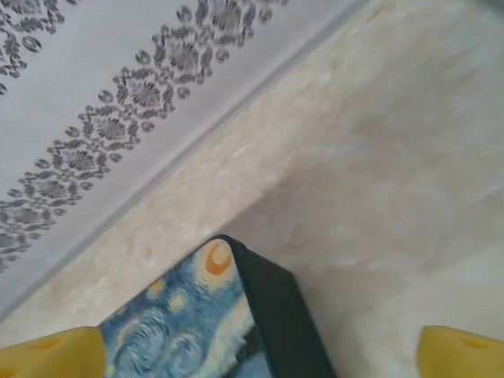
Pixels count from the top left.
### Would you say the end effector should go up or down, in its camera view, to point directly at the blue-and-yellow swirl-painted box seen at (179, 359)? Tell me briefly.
Direction: down.

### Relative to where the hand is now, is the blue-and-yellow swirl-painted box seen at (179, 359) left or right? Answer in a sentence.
I'm going with left.

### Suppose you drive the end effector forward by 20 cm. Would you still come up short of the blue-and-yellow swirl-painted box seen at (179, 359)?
No.

